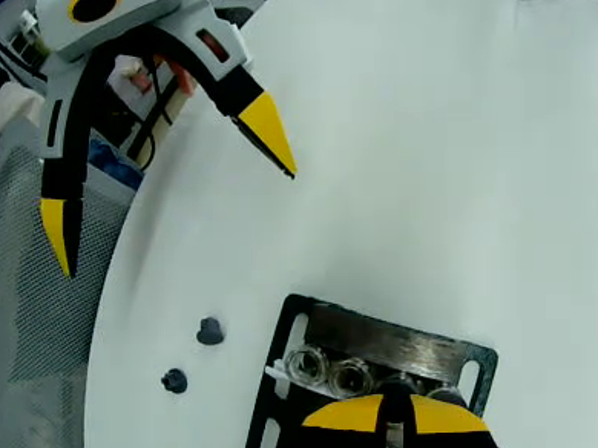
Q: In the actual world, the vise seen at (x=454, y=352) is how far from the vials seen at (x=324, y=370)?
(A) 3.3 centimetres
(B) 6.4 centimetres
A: (B) 6.4 centimetres
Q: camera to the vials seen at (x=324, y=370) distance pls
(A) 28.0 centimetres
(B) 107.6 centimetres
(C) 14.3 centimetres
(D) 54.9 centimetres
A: (C) 14.3 centimetres
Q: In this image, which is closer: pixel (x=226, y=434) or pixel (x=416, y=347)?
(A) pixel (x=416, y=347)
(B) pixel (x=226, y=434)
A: (A) pixel (x=416, y=347)
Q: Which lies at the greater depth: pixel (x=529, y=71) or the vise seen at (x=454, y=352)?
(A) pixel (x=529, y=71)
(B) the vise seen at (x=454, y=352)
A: (A) pixel (x=529, y=71)
